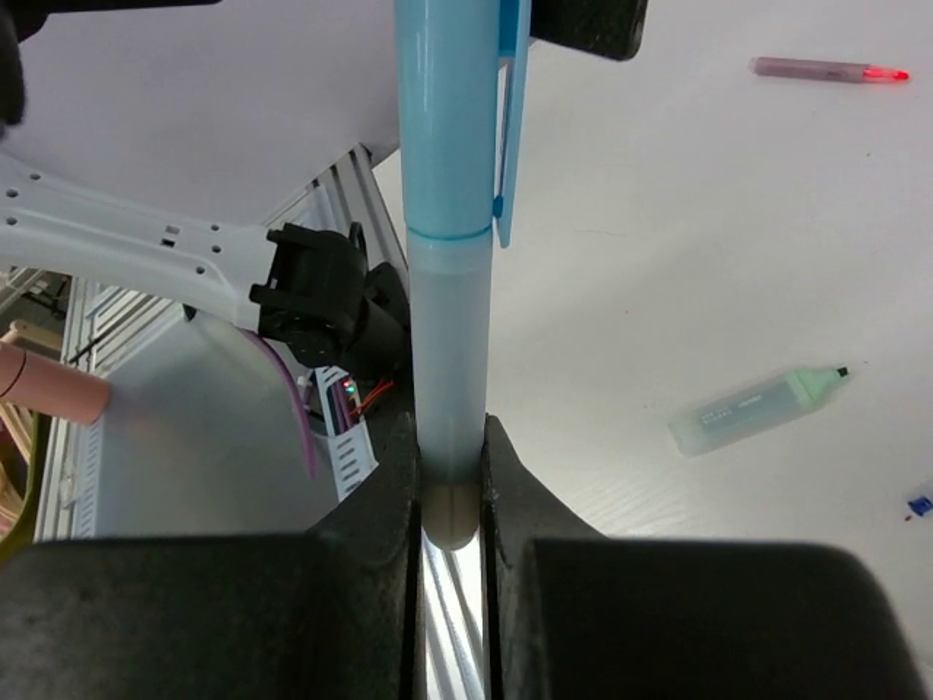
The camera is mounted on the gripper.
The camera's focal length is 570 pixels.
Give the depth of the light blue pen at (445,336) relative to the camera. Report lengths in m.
It's roughly 0.098m from the lens.

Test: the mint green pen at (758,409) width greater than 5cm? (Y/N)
N

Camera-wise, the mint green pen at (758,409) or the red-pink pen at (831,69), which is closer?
That's the mint green pen.

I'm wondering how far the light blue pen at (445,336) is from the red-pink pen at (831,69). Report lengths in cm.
It comes to 44.9cm.

